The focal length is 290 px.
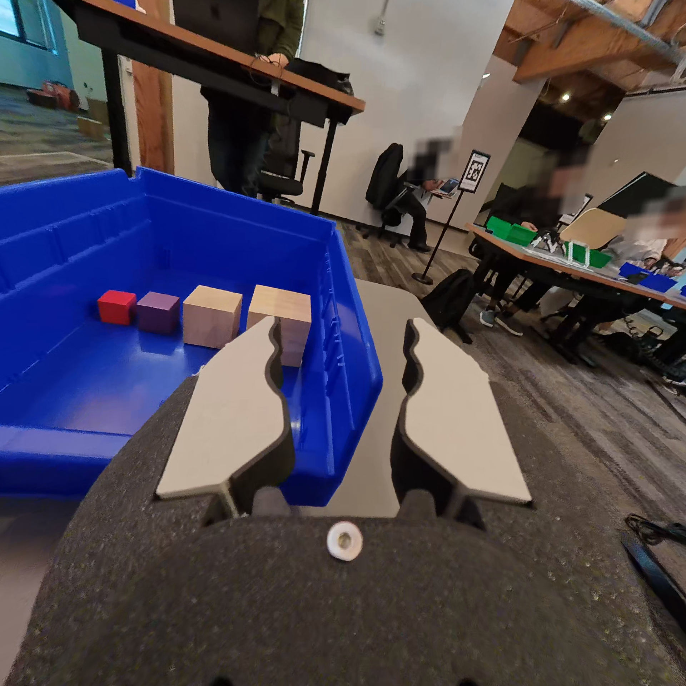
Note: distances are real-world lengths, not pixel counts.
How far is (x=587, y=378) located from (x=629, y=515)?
133.7 centimetres

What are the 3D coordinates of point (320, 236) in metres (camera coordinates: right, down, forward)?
(-0.027, -0.128, 0.344)

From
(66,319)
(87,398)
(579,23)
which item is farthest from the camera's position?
(579,23)

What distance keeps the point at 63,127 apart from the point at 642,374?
7.49m

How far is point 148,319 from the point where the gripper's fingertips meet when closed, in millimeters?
190

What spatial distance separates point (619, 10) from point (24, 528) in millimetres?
6074

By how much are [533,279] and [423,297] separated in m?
0.97

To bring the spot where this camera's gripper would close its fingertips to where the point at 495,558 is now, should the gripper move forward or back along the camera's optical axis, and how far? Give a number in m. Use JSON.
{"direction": "back", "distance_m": 0.096}

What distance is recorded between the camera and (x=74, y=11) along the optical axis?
105.2 cm

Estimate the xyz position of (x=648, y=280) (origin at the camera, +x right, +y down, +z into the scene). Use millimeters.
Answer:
(2186, -448, 2058)

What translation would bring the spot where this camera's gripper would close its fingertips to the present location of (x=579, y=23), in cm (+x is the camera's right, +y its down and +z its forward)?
(353.8, -477.2, 415.9)

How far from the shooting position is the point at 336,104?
125.5 cm

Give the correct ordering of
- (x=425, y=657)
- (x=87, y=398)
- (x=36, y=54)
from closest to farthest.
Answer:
(x=425, y=657) → (x=87, y=398) → (x=36, y=54)

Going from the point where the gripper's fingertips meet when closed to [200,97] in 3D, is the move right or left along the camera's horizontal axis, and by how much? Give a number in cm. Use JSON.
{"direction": "left", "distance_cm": 149.3}

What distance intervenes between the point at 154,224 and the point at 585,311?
302.4cm

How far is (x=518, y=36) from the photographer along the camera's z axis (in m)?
4.85

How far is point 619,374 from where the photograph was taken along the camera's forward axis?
249.2cm

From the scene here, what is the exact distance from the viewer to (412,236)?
4002mm

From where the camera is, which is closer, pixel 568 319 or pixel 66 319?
pixel 66 319

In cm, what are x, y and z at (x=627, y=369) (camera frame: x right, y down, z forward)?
(262.0, 24.5, 265.0)

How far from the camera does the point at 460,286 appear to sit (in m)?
2.13

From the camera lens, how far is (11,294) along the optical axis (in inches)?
6.73

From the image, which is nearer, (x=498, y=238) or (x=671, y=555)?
(x=671, y=555)

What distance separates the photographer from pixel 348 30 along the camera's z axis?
315.1 centimetres

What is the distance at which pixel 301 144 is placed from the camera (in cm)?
355.1

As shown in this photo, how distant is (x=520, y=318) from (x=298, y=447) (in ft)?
11.05

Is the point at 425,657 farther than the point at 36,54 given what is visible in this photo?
No
